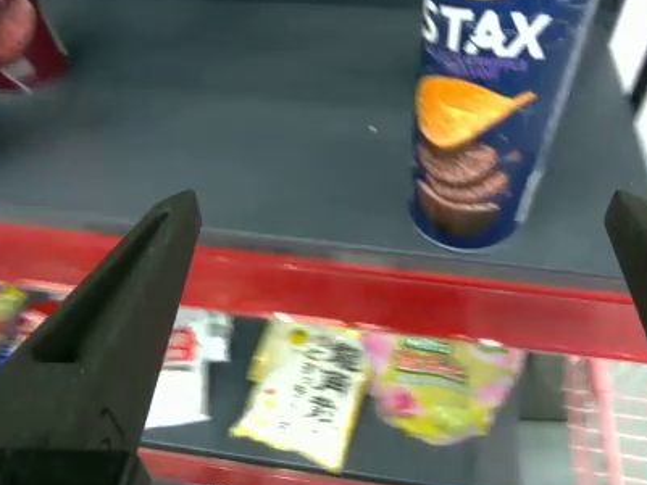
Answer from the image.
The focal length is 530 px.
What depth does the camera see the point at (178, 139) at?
36.6 centimeters.
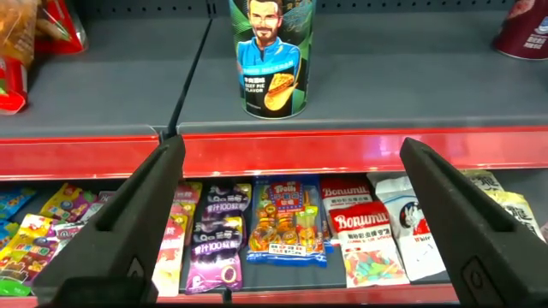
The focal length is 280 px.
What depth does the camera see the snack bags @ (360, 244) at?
57.3 centimeters.
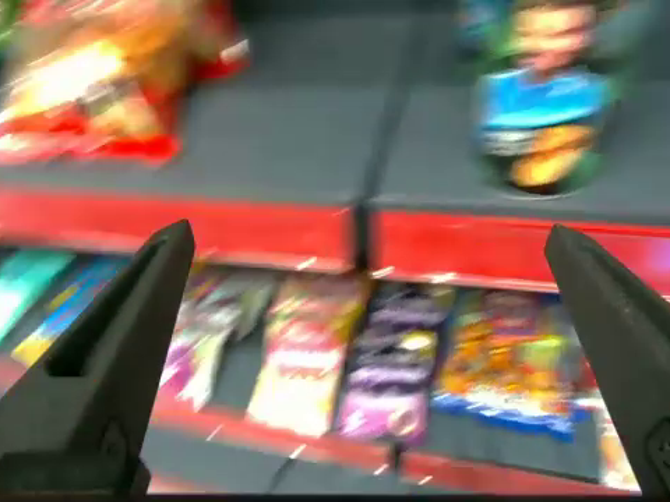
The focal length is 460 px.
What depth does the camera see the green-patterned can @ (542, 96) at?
20.2 centimeters.
